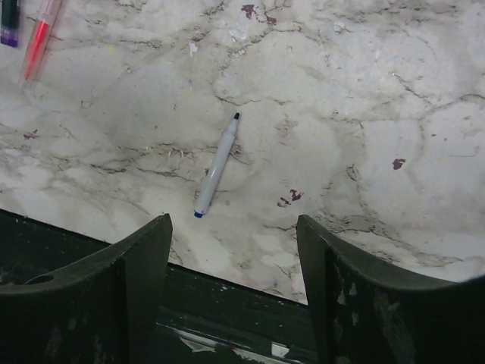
(1) Which side of the red-pink pen at (29, 75) needs a block so the white pen at (213, 177) can't slide sideways into it, right or left, from the camera's view?
Solution: right
(2) Dragging the mouse pointer from the red-pink pen at (29, 75) to the white pen at (213, 177) in this image, which way would it move, left or right?
Solution: right
